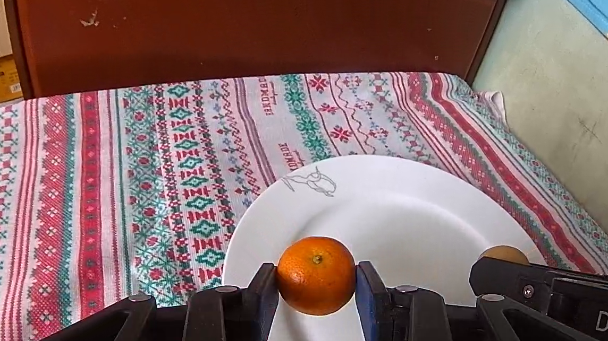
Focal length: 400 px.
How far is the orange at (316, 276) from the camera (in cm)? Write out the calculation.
Actual span ~ 2.9 cm
Opposite edges: (316, 237), (316, 315)
Span in pixels = 315 - 237 = 78 px
Distance from the camera = focal length * actual span / span in pixels = 400 * 2.9 / 78 = 14.9 cm
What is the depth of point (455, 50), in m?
0.378
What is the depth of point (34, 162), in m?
0.223
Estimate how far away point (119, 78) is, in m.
0.283
